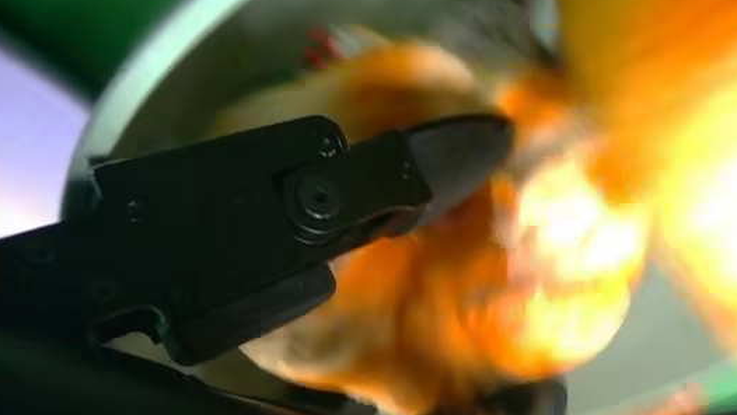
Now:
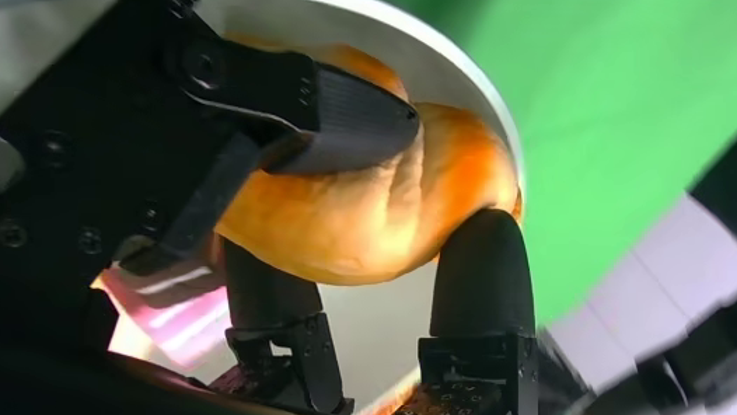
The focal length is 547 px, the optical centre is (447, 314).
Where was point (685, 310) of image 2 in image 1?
out of view
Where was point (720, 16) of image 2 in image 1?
out of view
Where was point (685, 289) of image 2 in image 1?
out of view
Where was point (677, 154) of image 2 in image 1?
out of view
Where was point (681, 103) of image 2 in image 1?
out of view
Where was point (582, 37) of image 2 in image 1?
out of view
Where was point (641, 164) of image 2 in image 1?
out of view
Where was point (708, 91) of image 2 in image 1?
out of view
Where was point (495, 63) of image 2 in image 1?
out of view
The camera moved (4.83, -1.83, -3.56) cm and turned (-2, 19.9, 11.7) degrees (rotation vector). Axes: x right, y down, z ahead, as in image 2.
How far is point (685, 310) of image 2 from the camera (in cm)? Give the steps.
Same point in image 1: out of view, so can't triangulate
Depth ≈ 237.0 cm
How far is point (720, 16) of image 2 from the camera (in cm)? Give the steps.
Same point in image 1: out of view, so can't triangulate
Depth ≈ 36.3 cm
